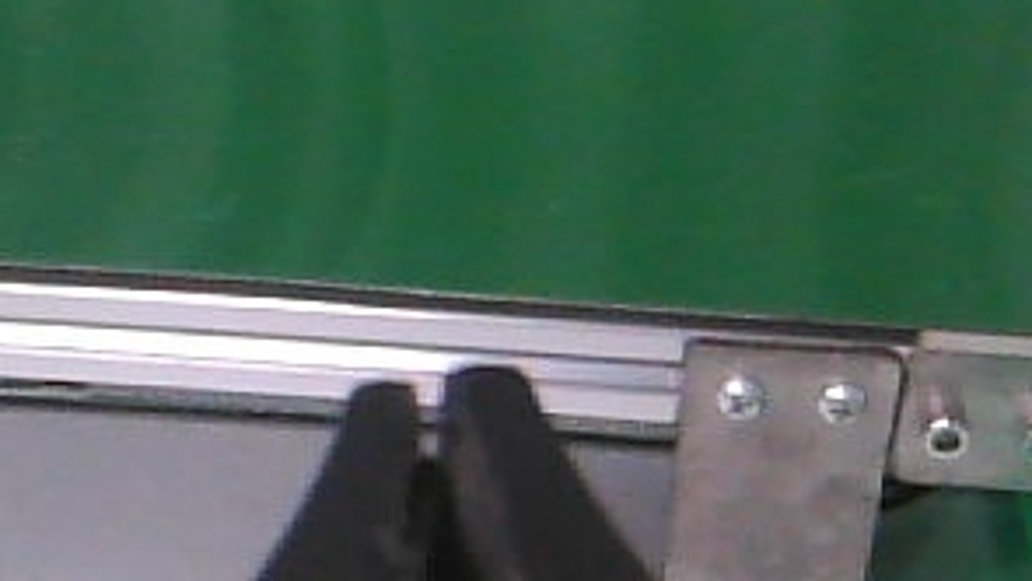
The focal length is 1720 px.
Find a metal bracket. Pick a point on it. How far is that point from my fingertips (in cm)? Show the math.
Where the fingertips would meet: pixel (470, 509), depth ≈ 11.7 cm
Metal bracket: pixel (781, 425), depth ≈ 27.5 cm
Forward = object depth - fingertip depth = 27.5 - 11.7 = 15.8 cm
Right of the fingertips ≈ 5.4 cm
Down from the fingertips ≈ 3.0 cm
Straight-line distance = √(forward² + right² + down²) = √(15.8² + 5.4² + 3.0²) = 17.0 cm
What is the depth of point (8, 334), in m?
0.284
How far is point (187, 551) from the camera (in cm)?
31.9
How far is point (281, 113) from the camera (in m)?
0.317
